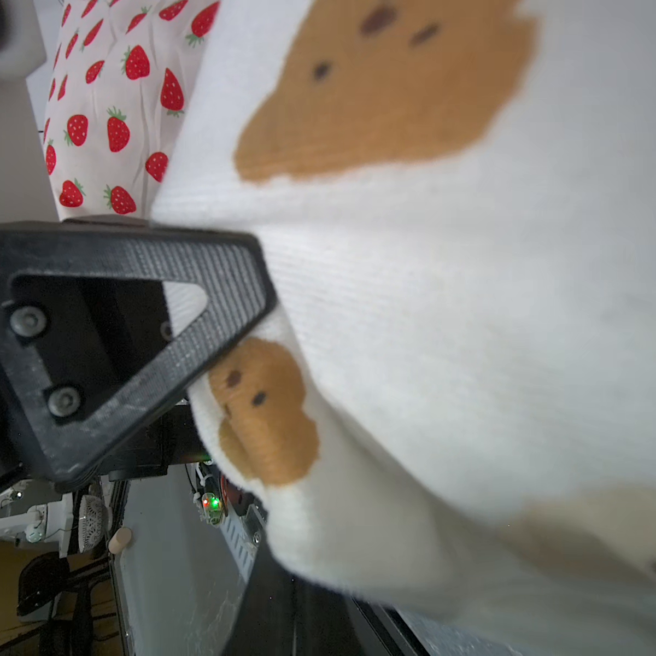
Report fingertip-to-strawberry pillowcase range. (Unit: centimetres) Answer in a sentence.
Measured at the fingertips, my distance to the strawberry pillowcase is 23.9 cm.
